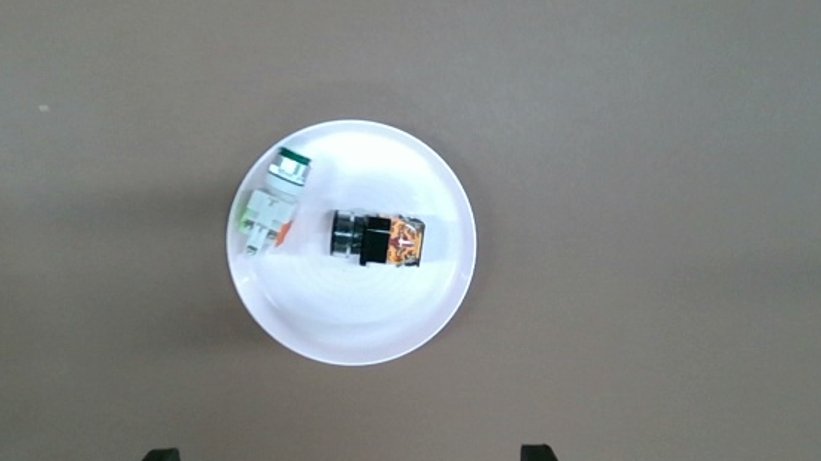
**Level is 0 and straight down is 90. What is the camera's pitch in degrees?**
81

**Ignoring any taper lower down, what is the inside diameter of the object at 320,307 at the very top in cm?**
17.3

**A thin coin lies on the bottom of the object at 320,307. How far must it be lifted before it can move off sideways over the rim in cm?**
1.6

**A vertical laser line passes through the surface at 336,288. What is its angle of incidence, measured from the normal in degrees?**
0

